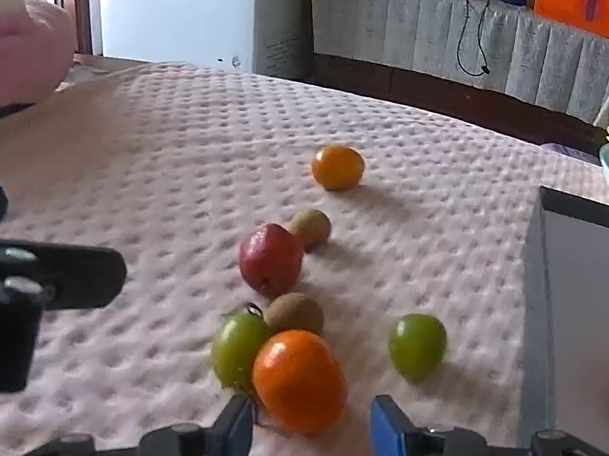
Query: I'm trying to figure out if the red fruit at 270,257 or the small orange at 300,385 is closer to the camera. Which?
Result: small orange
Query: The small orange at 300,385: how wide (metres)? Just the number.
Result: 0.032
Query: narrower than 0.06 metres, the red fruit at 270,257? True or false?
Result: True
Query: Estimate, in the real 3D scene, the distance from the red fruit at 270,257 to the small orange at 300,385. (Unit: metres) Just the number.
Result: 0.090
